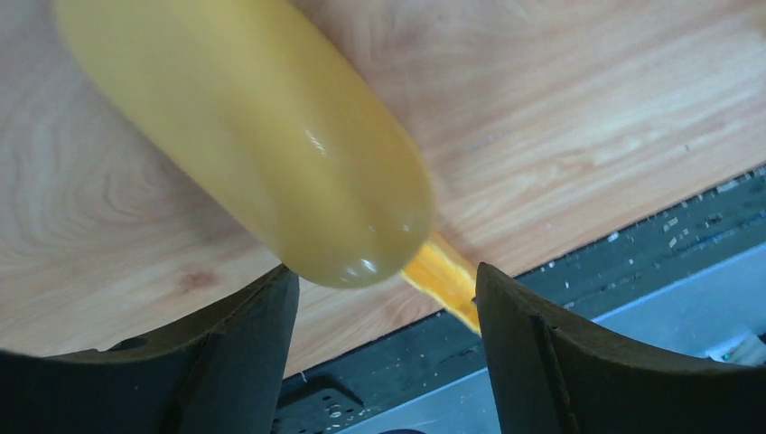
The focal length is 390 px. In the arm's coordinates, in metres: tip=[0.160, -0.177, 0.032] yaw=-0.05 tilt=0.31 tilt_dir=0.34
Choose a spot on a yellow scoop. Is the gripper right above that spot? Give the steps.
Yellow scoop: pixel (221, 72)
Where the gripper would land: (368, 217)
Offset right in the picture: about -0.039 m
Offset up in the picture: about 0.077 m
Picture right, in the arm's axes = (cos(yaw), sin(yaw)) = (cos(-0.05), sin(-0.05)) = (0.999, -0.050)
Picture up, in the arm's axes = (-sin(yaw), cos(yaw)) = (0.050, 0.999)
Move = offset right * picture right + offset up * picture up = -0.039 * (0.999, -0.050) + 0.077 * (0.050, 0.999) = (-0.035, 0.079) m
New position = tip + move = (0.160, -0.177) + (-0.035, 0.079) = (0.125, -0.098) m
Distance to move = sqrt((-0.035)^2 + 0.079^2) = 0.086 m
Lined up (within 0.02 m)? 0.086 >= 0.02, so no
